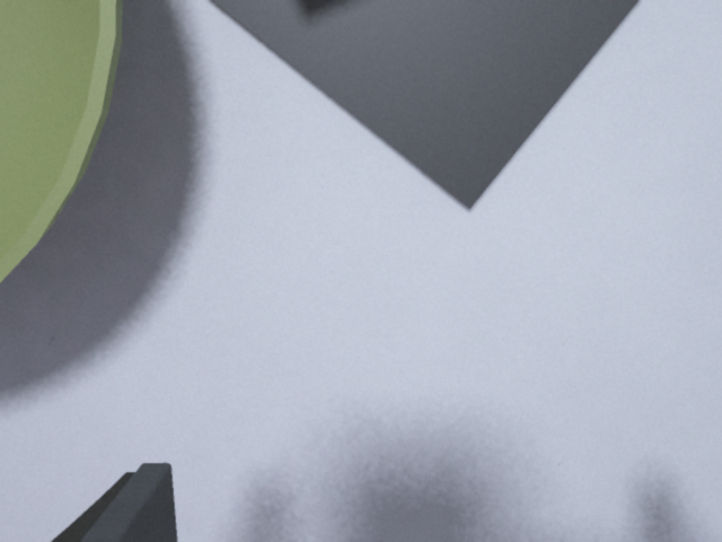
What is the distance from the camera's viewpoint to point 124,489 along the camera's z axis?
0.095 m

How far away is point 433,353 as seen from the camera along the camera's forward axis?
191 millimetres

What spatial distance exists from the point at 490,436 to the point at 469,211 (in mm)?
74

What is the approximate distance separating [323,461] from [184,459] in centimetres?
4.4

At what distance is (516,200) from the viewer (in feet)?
0.594

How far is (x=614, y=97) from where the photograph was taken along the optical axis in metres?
0.174

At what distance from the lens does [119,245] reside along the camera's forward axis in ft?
0.612

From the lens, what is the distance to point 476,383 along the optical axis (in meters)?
0.193

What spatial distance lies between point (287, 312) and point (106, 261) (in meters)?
0.055

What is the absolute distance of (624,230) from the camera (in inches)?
7.17

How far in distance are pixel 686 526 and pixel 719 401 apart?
0.046 meters

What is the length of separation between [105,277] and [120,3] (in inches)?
3.45

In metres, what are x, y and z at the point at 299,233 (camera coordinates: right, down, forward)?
(-0.018, -0.011, 0.185)

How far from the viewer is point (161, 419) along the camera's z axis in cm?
19.7

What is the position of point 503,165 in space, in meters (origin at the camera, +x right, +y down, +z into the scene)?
(0.042, -0.031, 0.177)

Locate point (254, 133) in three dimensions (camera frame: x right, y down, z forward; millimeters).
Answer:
(-31, -40, 179)

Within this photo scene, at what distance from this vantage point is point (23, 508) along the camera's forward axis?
0.204m
